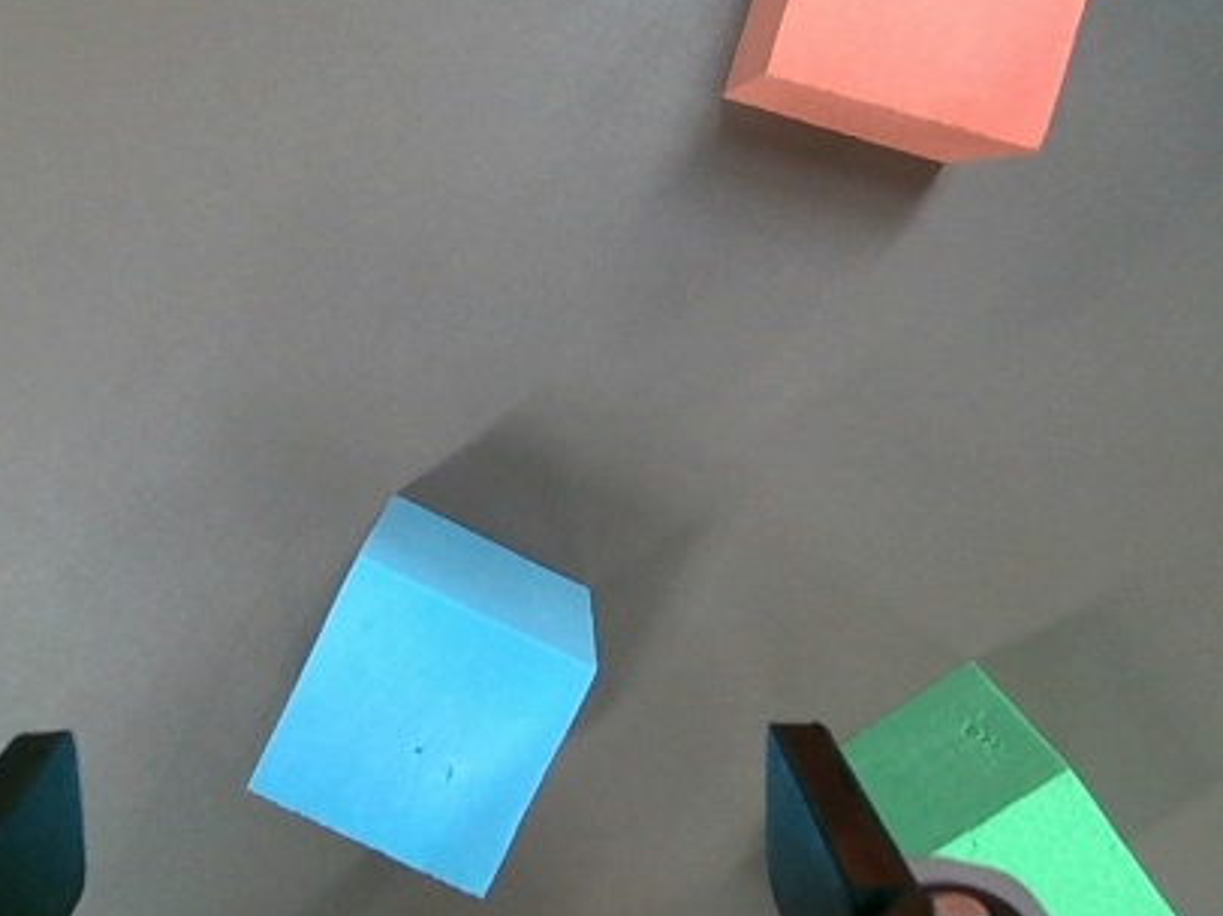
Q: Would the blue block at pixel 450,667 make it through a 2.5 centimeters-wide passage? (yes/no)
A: No
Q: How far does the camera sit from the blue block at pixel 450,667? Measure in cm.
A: About 25.7 centimeters
